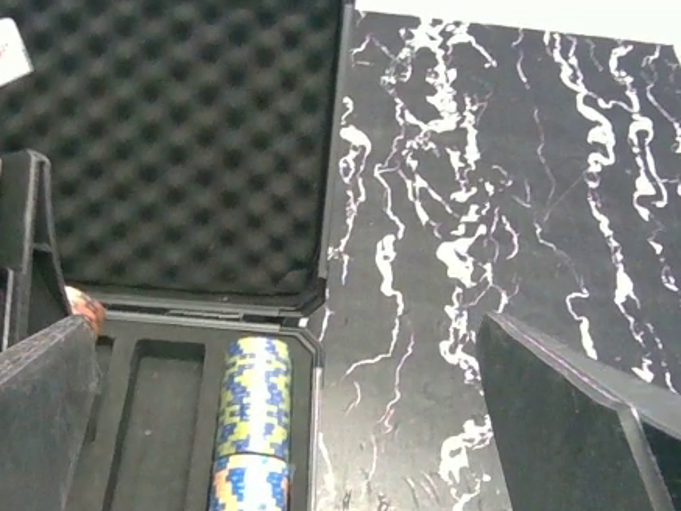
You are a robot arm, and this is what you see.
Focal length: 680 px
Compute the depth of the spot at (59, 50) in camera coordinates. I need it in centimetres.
37.8 cm.

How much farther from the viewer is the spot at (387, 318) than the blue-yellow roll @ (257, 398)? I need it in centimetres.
11.7 cm.

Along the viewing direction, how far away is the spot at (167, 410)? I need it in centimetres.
38.6 cm.

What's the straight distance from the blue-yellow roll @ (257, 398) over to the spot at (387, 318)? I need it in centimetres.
14.3 cm.

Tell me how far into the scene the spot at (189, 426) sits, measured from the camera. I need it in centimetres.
38.2 cm.

